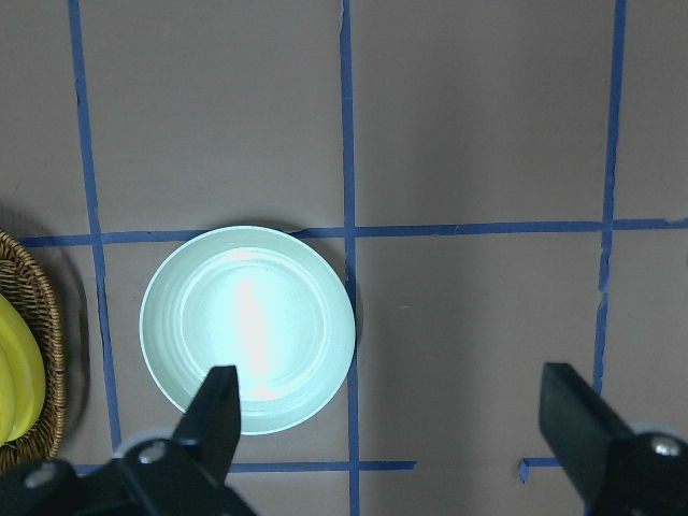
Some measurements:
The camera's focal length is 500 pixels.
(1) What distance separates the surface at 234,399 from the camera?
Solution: Approximately 140 millimeters.
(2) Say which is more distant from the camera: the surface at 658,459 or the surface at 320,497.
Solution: It would be the surface at 320,497.
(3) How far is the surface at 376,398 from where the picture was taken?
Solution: It's 492 millimeters away.
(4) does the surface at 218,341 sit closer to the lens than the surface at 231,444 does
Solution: No
